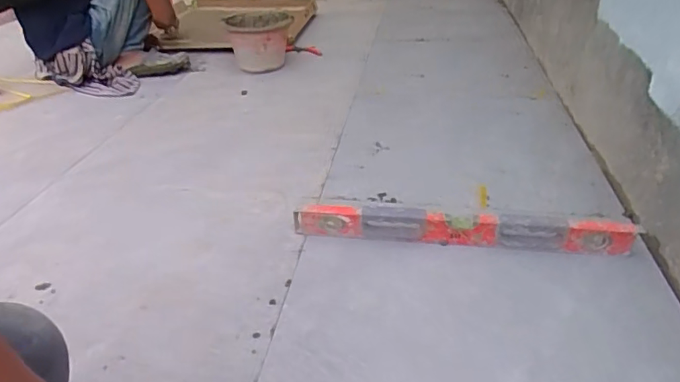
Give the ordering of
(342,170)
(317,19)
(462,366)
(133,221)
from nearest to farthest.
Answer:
(462,366) → (133,221) → (342,170) → (317,19)

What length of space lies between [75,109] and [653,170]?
137.1cm

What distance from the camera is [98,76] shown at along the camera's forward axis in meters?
1.497

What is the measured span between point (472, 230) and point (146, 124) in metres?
0.897

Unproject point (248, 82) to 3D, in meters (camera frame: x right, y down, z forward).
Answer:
(-0.300, -0.357, 1.639)

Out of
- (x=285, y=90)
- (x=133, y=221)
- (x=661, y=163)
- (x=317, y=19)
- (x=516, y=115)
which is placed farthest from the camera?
(x=317, y=19)

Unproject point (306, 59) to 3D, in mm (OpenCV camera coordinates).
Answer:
(-127, -501, 1899)

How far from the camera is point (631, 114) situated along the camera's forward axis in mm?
1031

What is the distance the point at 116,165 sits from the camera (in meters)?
1.154

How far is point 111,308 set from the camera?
762mm

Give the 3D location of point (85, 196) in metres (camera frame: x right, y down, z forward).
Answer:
(-0.528, 0.012, 1.038)

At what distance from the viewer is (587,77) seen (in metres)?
1.305

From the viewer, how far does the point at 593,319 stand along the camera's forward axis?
28.72 inches

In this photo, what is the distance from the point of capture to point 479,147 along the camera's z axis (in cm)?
119.7

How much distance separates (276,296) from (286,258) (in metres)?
0.094

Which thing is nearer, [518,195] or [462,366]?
[462,366]

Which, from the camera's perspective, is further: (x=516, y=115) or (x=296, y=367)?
(x=516, y=115)

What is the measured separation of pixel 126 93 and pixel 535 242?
1225mm

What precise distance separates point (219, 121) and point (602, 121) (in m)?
0.976

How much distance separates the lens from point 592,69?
4.147ft

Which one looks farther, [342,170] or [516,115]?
[516,115]

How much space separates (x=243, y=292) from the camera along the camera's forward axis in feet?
2.606

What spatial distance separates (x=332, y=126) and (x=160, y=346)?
0.782 metres
